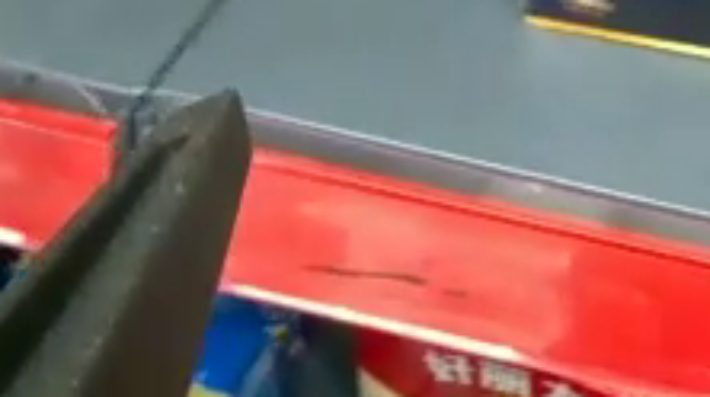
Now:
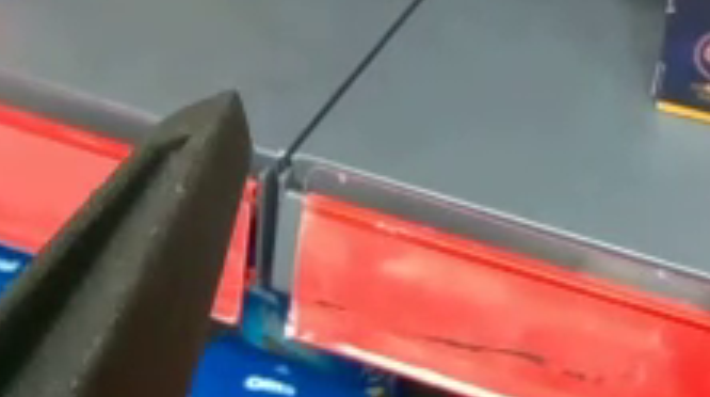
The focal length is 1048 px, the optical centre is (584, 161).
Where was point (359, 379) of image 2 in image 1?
[258, 318]
